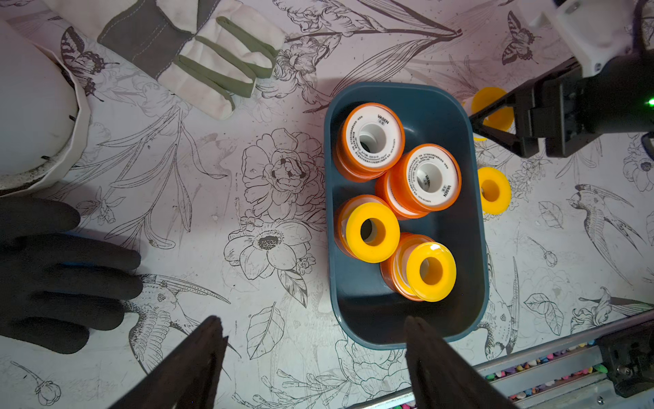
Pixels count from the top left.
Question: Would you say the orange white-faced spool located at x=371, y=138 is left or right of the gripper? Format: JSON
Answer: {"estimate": "right"}

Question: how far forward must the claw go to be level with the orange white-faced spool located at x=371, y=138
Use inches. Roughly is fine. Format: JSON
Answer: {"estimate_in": 9}

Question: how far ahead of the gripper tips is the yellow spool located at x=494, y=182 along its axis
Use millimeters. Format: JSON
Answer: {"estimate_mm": 214}

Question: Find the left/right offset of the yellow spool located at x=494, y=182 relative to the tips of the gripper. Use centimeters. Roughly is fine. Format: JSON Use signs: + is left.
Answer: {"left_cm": -23}

